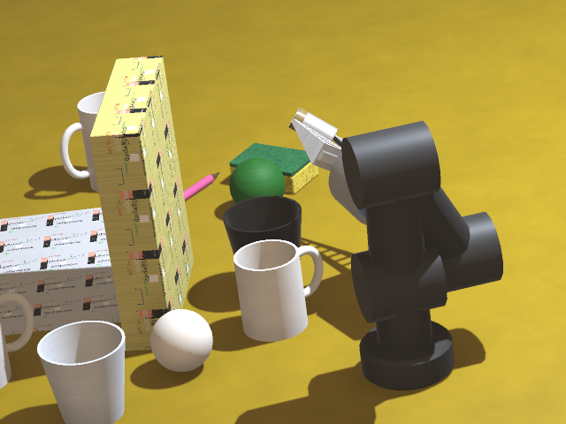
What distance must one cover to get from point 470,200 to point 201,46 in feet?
2.160

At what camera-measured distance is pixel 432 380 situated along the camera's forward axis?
254.5cm

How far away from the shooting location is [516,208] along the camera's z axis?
2887 mm

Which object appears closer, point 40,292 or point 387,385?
point 387,385

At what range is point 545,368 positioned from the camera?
2.555m

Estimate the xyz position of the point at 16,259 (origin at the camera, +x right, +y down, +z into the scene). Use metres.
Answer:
(-0.315, 0.056, 2.921)

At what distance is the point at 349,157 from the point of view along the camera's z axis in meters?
2.450

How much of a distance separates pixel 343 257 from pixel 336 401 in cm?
31.7

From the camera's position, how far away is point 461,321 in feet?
8.735

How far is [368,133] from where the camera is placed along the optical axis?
244.8 centimetres

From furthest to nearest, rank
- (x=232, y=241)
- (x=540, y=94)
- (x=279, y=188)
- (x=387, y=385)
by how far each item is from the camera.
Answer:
1. (x=540, y=94)
2. (x=279, y=188)
3. (x=232, y=241)
4. (x=387, y=385)

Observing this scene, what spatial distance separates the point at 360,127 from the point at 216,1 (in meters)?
0.528

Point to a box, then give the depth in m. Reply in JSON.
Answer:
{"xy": [141, 197], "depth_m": 2.603}

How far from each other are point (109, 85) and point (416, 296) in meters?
0.433

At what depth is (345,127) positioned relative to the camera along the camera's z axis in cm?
314.3

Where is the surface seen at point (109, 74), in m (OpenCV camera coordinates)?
(-0.238, -0.189, 3.389)

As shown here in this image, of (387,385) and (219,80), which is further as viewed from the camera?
(219,80)

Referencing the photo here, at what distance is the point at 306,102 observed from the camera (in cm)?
322.6

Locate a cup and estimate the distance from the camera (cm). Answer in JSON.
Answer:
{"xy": [86, 371], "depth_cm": 250.7}
